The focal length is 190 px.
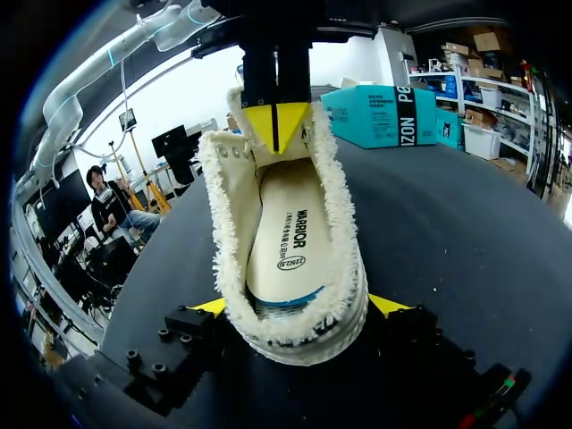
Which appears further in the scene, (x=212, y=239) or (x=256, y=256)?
(x=212, y=239)

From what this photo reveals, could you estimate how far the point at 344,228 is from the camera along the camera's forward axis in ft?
0.228

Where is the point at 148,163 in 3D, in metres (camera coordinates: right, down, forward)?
(-2.923, -1.258, 2.658)

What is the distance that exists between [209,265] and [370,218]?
0.159 metres

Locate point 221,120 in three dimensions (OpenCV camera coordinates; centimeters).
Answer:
(-134.0, -186.4, 269.1)

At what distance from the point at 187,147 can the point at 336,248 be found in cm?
302.2

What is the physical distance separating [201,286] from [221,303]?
2.30 inches

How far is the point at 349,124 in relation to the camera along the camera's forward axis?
41.1cm

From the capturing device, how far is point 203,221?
234mm

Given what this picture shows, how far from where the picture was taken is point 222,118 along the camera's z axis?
2.680m

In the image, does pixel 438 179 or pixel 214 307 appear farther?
pixel 438 179

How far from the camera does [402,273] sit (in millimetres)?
115

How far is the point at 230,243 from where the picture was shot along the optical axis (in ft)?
0.253

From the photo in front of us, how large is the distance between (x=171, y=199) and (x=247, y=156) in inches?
155.89

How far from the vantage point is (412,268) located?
115mm

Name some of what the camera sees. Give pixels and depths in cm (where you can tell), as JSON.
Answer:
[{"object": "tongue", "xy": [268, 156]}, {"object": "insole", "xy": [290, 242], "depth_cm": 9.5}, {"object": "shoebox", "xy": [385, 113], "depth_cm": 31.9}]

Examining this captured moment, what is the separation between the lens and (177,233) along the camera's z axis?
222 mm

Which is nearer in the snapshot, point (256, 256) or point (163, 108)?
point (256, 256)
